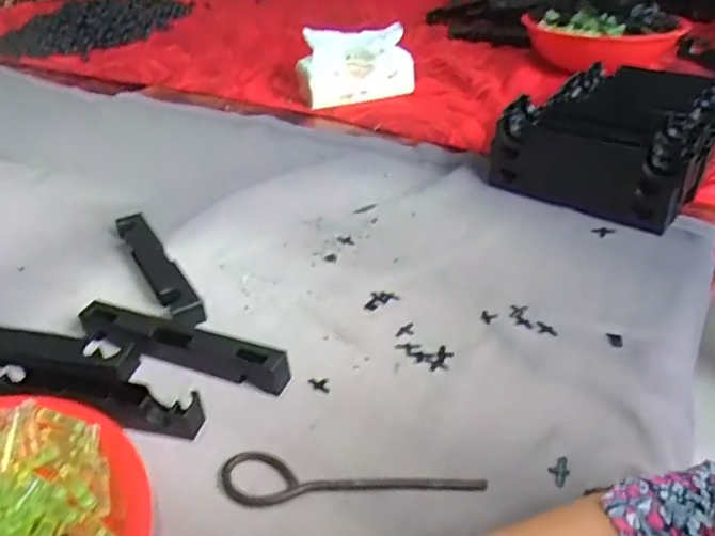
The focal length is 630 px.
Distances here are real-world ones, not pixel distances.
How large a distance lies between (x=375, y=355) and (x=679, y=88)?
0.549 m

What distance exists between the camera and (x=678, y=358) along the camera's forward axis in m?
0.508

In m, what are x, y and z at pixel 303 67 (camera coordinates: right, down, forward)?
(-0.082, -0.306, 0.966)

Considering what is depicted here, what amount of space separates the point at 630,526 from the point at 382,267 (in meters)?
0.355

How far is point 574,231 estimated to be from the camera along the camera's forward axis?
0.657 m

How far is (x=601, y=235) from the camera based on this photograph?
2.125ft

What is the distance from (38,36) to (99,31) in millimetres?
121

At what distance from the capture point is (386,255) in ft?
2.099

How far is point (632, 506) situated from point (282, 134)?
68.4 cm

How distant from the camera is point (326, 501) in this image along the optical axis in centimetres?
41.3

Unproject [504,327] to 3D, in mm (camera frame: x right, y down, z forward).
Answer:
(126, 51, 540)

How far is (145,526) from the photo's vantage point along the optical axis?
0.402m

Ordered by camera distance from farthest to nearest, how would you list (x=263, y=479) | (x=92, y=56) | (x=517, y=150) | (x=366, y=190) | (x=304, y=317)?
1. (x=92, y=56)
2. (x=366, y=190)
3. (x=517, y=150)
4. (x=304, y=317)
5. (x=263, y=479)

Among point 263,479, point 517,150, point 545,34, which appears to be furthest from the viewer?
point 545,34

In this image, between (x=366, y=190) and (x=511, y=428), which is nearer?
(x=511, y=428)

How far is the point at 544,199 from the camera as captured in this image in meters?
0.708

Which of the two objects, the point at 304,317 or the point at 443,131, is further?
the point at 443,131

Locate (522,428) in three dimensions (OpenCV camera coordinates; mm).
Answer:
(118, 115, 451)

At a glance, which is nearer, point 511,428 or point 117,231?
point 511,428

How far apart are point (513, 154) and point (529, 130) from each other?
0.030 meters

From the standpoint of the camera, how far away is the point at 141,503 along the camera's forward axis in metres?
0.415

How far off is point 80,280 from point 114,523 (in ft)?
0.967

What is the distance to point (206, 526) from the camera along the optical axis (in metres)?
0.404
